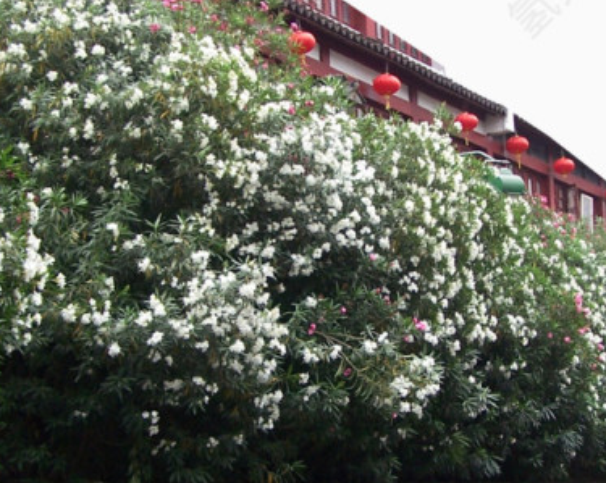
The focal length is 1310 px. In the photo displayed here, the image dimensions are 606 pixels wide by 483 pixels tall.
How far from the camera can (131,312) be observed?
1166 cm

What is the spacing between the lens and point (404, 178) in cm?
1476

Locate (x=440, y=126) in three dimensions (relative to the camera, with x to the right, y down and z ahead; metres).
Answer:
(1.68, -1.41, 15.95)

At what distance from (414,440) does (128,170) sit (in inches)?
211

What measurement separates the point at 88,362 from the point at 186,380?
0.92 meters

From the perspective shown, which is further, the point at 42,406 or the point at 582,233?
the point at 582,233

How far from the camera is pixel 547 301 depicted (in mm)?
17837

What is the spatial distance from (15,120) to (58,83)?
23.0 inches

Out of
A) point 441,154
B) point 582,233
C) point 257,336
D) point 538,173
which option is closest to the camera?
point 257,336

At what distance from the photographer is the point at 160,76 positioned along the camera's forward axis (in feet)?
42.1

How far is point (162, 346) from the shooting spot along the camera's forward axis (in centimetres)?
1147

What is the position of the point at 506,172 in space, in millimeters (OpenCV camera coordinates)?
(3101, -1059, 19771)

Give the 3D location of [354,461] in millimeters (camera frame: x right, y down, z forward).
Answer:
(620, 2630, 15627)

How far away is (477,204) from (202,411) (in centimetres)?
483

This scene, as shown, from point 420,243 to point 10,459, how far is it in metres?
4.86

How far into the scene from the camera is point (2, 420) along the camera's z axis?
41.2ft

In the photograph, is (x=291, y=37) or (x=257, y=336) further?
(x=291, y=37)

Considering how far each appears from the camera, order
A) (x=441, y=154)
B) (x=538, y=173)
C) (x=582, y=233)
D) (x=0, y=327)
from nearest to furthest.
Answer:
(x=0, y=327) → (x=441, y=154) → (x=582, y=233) → (x=538, y=173)

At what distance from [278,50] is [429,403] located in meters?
4.76

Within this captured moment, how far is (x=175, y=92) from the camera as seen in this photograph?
12695 mm

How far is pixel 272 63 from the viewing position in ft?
55.5

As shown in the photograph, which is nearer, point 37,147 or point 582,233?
point 37,147

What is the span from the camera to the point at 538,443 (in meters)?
19.0
